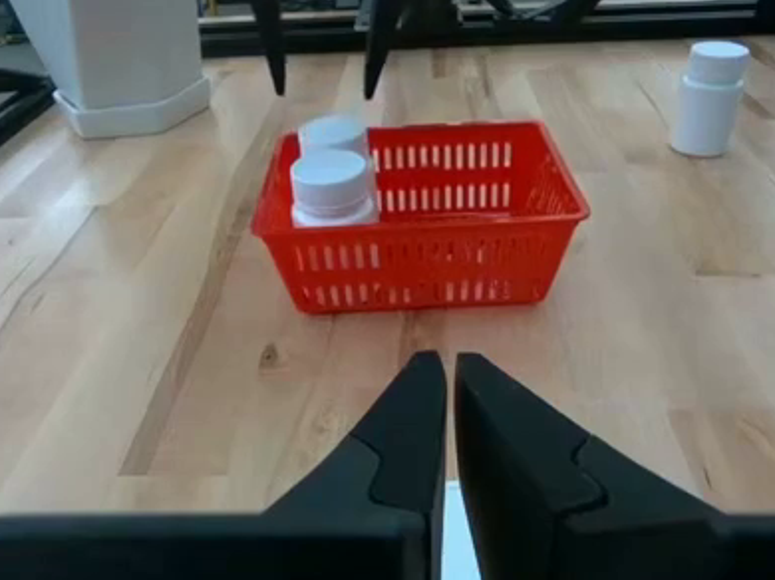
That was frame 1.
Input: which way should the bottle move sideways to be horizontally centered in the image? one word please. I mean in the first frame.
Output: left
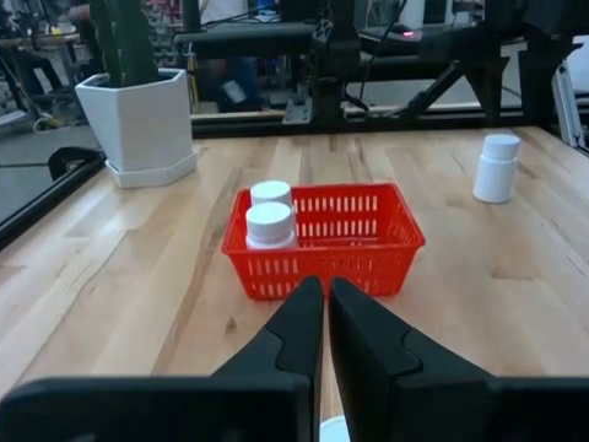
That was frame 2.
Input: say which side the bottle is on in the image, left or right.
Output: right
